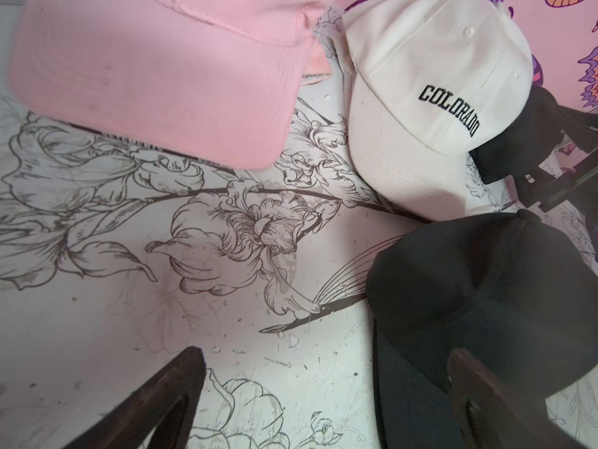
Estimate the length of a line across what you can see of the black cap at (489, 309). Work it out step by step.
Actual size ≈ 15.8 cm
Edge pixels: (374, 375), (580, 257)
Size in the image = sqrt((580 - 374)^2 + (375 - 257)^2) = 237 px
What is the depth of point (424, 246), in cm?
16.3
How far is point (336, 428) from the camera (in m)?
0.165
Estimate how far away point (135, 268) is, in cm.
13.9
